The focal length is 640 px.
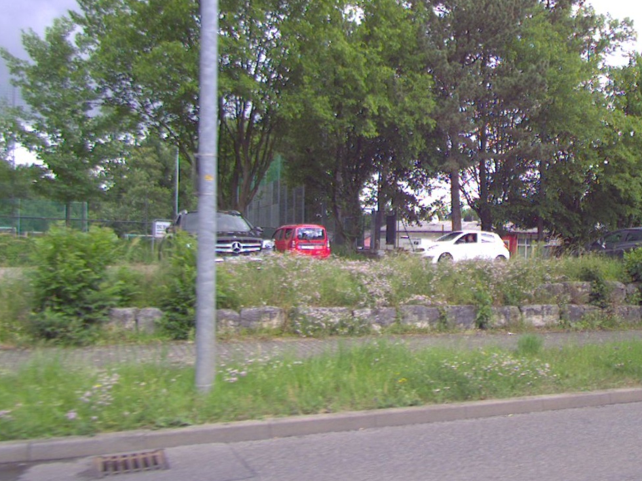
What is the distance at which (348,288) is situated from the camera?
1183 cm

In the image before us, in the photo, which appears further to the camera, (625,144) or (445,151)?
(625,144)

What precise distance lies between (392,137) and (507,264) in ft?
50.8

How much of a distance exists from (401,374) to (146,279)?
561cm

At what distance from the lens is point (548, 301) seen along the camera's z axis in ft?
42.3

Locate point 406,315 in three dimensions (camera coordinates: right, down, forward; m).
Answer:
(1.58, 1.33, 11.80)

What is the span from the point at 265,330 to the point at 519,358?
14.6 ft

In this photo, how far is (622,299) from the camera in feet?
44.9

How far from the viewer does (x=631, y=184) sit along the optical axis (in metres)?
31.1

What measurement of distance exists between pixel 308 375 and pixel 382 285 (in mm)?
5245

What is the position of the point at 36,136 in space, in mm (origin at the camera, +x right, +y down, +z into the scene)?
(-10220, -3644, 26504)

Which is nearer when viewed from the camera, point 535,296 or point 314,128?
point 535,296

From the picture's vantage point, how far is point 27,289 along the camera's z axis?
10683mm

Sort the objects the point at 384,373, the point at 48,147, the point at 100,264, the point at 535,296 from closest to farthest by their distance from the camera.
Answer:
1. the point at 384,373
2. the point at 100,264
3. the point at 535,296
4. the point at 48,147

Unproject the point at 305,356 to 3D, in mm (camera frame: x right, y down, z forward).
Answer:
(-162, 1332, 7838)

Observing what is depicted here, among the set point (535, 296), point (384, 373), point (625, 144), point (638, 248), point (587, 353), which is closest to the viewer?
point (384, 373)

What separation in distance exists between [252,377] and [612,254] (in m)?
11.4

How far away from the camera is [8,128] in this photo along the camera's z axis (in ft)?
89.6

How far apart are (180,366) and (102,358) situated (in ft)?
2.91

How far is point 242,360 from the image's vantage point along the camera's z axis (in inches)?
306

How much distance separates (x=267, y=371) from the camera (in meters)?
6.95

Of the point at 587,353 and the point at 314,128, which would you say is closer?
the point at 587,353

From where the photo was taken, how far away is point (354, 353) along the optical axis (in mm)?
7859
